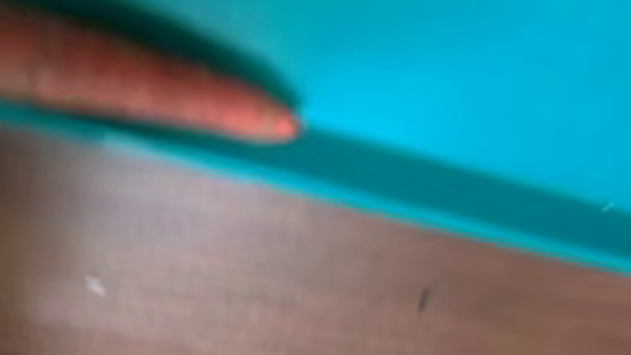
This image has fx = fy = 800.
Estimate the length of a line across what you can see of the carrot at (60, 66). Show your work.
Real size ~ 2.3 cm
Endpoints: (50, 106), (72, 23)
Apparent size = sqrt((72 - 50)**2 + (106 - 23)**2) = 86 px
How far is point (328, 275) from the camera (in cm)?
28.4
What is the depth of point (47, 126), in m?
0.225
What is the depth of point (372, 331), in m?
0.302
